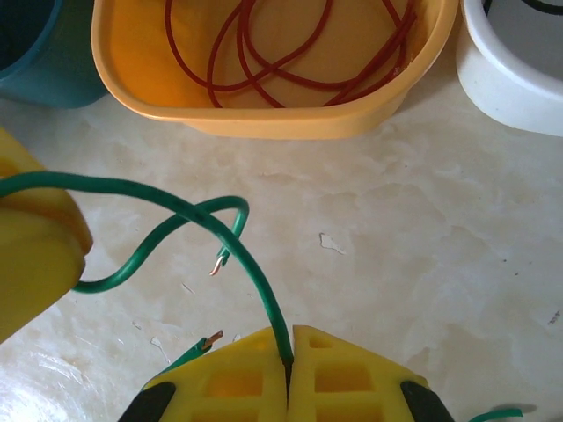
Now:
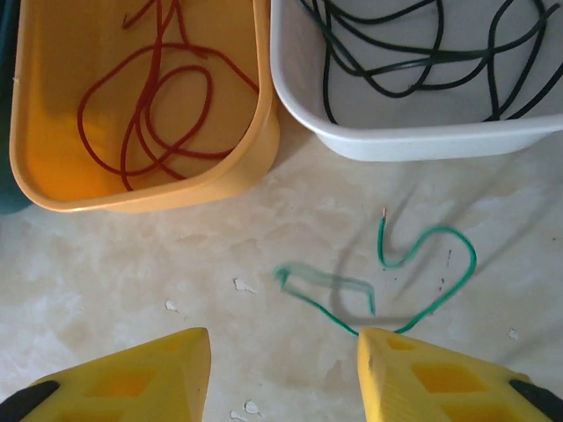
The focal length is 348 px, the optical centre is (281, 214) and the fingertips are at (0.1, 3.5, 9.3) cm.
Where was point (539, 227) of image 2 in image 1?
out of view
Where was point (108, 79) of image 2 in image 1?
out of view
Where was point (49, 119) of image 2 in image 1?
[136, 1]
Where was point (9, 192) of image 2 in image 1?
[76, 84]
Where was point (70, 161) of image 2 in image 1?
[152, 57]
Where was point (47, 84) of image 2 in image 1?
out of view
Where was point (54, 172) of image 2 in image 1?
[134, 66]
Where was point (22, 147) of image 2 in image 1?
[107, 28]
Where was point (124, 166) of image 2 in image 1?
[211, 77]
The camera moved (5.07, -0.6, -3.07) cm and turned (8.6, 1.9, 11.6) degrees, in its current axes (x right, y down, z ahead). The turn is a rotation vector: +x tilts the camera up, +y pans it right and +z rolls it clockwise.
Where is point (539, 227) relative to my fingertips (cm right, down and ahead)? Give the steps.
In image 1: out of view, so can't triangulate
Depth ~ 18.5 cm
Right of the camera ~ 13.9 cm
Down from the camera ~ 0.7 cm
Offset = (right, down, depth) - fingertips = (13.9, 0.7, 18.5) - (0.1, 3.5, 9.3) = (13.8, -2.8, 9.2) cm
Would the fingertips close on that exact spot? no
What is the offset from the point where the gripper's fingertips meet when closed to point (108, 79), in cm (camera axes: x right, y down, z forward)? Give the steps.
In image 1: out of view, so can't triangulate
Depth ~ 27.4 cm
Right of the camera ~ -13.8 cm
Down from the camera ~ -10.8 cm
Offset = (right, down, depth) - fingertips = (-13.8, -10.8, 27.4) - (0.1, 3.5, 9.3) = (-13.9, -14.3, 18.1) cm
Would the fingertips close on that exact spot? no
